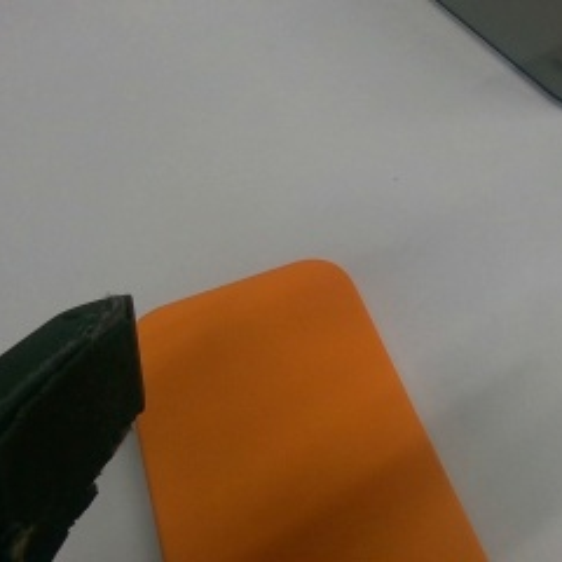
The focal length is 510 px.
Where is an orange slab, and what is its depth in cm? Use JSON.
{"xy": [296, 471], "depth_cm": 13.8}
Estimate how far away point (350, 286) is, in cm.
16.8
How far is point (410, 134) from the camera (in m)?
0.217
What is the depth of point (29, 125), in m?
0.219
